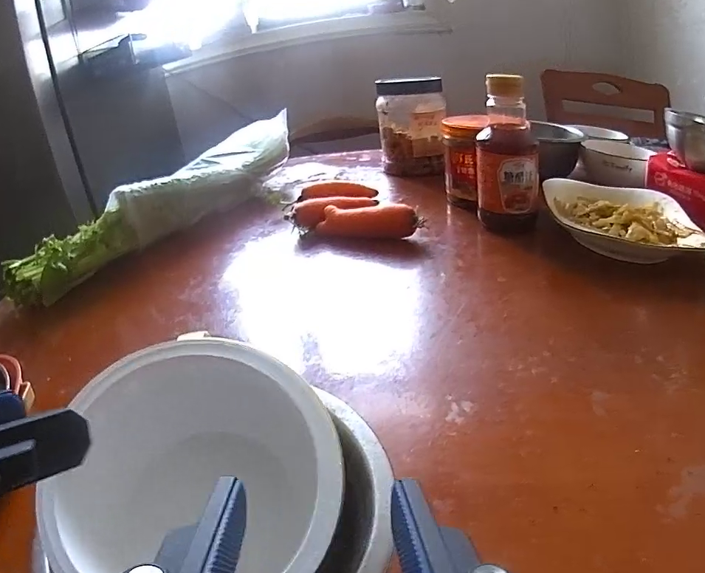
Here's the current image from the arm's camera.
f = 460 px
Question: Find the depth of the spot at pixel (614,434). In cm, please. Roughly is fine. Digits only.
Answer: 20

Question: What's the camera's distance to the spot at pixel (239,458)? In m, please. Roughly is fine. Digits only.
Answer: 0.16

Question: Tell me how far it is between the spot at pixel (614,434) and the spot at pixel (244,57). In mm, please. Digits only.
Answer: 1476

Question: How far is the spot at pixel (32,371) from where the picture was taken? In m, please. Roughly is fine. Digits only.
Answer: 0.31

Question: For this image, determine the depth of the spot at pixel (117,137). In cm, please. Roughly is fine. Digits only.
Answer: 107

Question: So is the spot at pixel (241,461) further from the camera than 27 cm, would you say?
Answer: no

